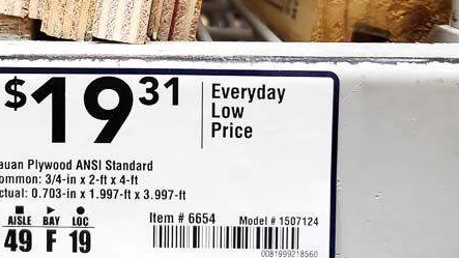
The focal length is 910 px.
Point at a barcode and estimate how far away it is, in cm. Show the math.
Pixel: (226, 237)
Endpoints: (151, 235), (298, 238)
Span in pixels = sqrt((298 - 151)^2 + (238 - 235)^2) = 147 px
True span ≈ 4.6 cm
Depth = focal length * true span / span in pixels = 910 * 4.6 / 147 = 28.5 cm
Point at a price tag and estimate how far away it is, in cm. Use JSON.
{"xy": [156, 168], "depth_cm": 28.6}
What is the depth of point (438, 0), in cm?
35.2
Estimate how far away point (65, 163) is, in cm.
28.7
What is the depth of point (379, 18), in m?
0.36
